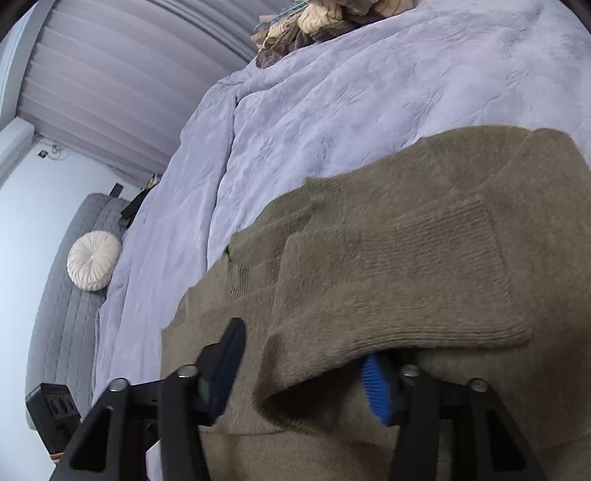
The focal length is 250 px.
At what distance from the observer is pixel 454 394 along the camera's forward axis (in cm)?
5.9

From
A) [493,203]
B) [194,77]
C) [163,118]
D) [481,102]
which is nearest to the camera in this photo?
[493,203]

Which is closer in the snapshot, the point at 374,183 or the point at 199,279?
the point at 374,183

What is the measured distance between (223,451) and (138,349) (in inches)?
13.25

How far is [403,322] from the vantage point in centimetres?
8.9

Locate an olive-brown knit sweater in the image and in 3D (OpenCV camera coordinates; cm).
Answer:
[424,196], at (7.8, -2.8, 13.4)

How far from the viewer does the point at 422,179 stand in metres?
0.138

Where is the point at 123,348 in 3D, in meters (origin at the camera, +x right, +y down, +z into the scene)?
(-0.438, 0.262, 0.465)

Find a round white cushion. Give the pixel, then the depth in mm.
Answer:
(93, 260), 1011 mm

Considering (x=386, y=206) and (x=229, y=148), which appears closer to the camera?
(x=386, y=206)

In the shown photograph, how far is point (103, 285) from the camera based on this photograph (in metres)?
1.011

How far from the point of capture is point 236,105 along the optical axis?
1.951 ft

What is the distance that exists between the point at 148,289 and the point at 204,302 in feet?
0.888

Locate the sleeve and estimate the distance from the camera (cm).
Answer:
(384, 276), 11.8 cm

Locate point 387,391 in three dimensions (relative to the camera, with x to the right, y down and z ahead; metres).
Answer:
(0.030, 0.049, 0.065)

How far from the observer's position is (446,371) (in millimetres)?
86

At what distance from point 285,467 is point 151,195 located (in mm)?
1501

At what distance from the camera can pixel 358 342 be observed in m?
0.088

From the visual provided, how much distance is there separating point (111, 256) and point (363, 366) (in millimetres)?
1419

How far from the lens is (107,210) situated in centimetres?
135.7

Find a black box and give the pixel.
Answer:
(52, 408)
